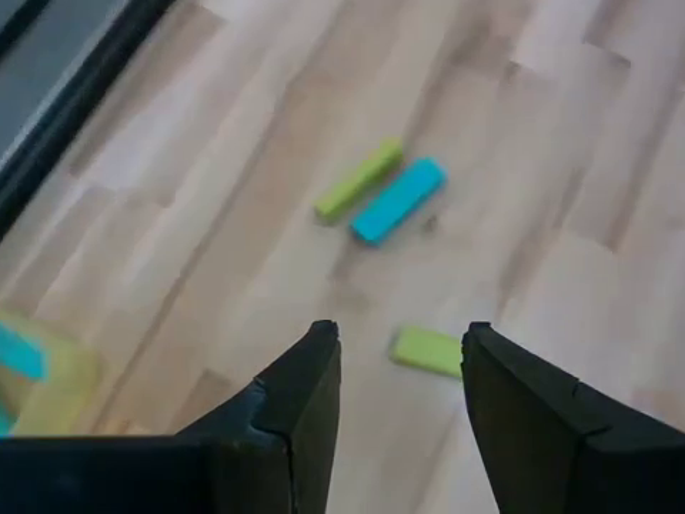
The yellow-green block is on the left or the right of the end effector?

right

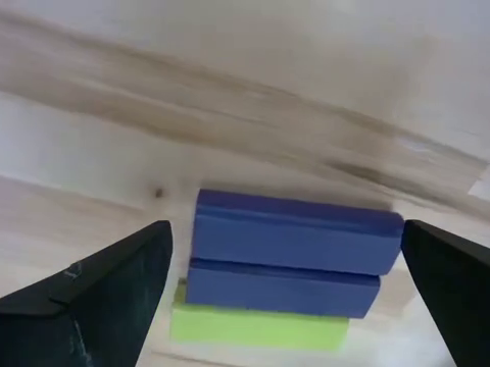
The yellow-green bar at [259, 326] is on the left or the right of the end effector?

left

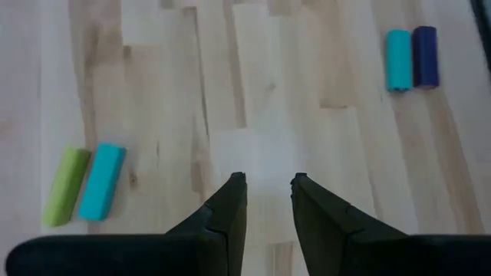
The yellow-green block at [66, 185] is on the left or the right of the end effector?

left

